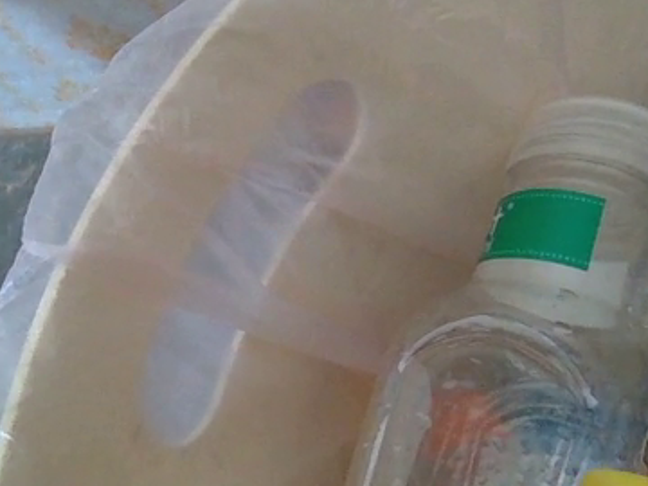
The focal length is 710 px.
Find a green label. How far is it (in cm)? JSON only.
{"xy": [548, 225], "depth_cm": 16.2}
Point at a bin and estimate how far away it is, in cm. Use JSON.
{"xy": [276, 173], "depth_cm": 14.6}
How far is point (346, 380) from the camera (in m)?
0.182
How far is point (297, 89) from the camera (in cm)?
14.2
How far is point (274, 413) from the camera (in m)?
0.163
